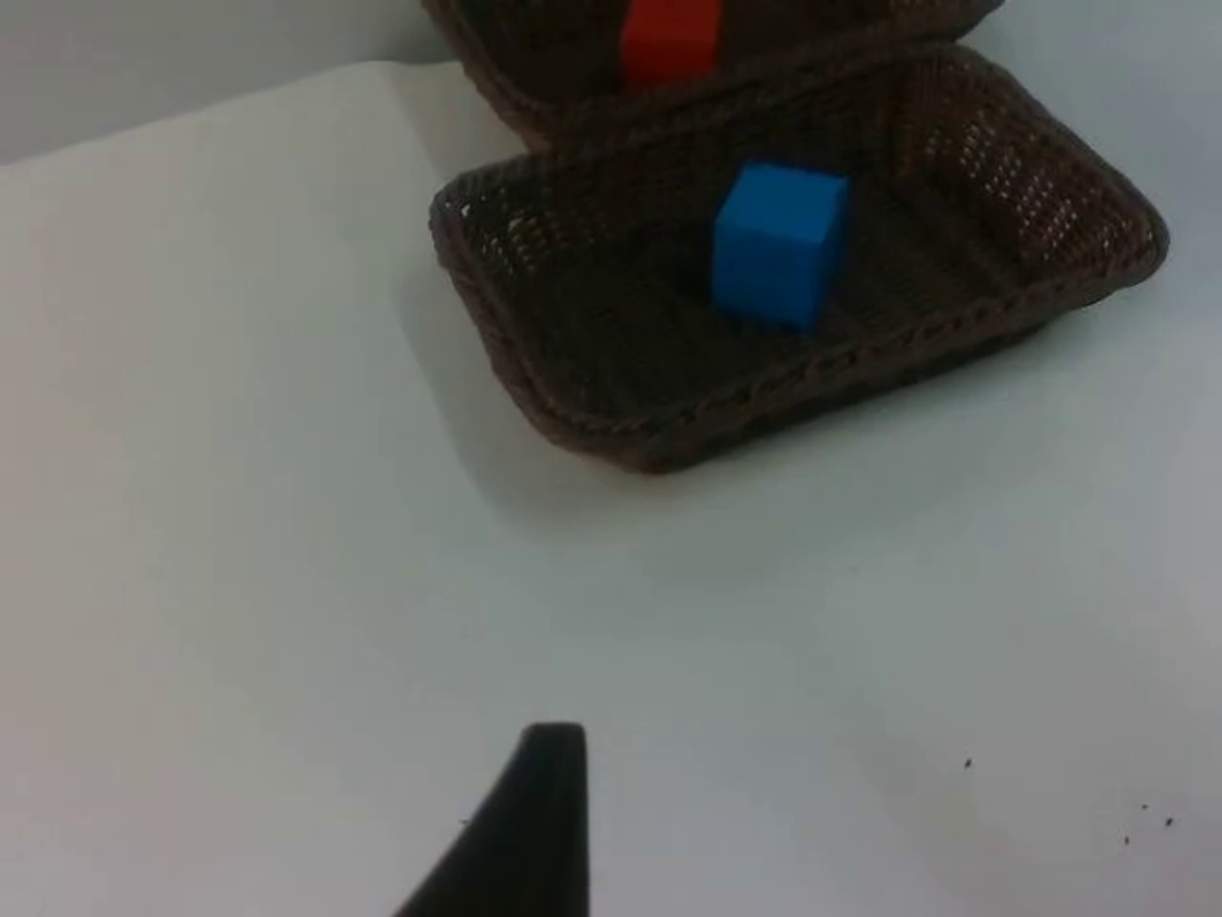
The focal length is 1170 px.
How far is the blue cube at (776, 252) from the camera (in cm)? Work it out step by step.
True size ≈ 6.8 cm
Endpoints: (763, 317), (793, 169)
Apparent size = √((793 - 763)² + (317 - 169)²) = 151 px
Depth = focal length · true size / apparent size = 1170 · 6.8 / 151 = 52.7 cm
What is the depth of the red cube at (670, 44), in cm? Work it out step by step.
True size ≈ 5.0 cm
Endpoints: (621, 44), (716, 44)
Apparent size = 716 - 621 = 95 px
Depth = focal length · true size / apparent size = 1170 · 5.0 / 95 = 61.6 cm
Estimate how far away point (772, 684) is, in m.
0.45
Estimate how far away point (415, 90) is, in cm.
71.6
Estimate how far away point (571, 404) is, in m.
0.46
